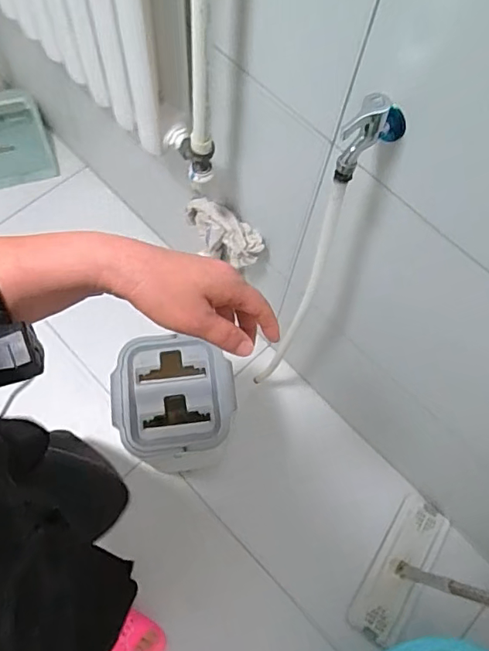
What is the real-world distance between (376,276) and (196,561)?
0.81 meters

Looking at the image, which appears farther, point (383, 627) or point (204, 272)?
point (383, 627)

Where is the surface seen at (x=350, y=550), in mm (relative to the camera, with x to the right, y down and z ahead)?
(253, 537, 1218)

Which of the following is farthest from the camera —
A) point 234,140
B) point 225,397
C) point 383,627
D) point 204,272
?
point 383,627

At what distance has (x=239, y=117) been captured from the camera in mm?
798

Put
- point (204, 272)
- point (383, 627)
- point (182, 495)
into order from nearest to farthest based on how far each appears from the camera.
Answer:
point (204, 272)
point (383, 627)
point (182, 495)

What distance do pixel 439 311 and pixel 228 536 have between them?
750mm

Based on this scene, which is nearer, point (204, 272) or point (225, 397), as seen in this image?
point (204, 272)

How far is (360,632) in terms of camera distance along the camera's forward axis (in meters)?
1.12

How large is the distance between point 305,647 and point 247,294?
3.497 feet

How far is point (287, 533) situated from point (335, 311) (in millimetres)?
611

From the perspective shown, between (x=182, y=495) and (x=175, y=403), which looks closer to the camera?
(x=175, y=403)

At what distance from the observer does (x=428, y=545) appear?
1.18 metres

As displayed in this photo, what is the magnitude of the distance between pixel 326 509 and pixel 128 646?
53.8cm

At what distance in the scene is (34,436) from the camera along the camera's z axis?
1.796 ft

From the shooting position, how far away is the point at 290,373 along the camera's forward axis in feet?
4.46

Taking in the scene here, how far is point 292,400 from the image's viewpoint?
1.35m

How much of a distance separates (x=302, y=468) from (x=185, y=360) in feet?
1.73

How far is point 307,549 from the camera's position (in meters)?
1.25

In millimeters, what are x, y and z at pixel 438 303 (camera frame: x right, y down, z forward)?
(349, -40, 922)

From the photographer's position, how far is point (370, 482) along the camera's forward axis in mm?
1266

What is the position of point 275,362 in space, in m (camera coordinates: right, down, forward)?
(0.068, 0.082, 1.143)

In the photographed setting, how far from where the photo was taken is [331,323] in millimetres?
1021
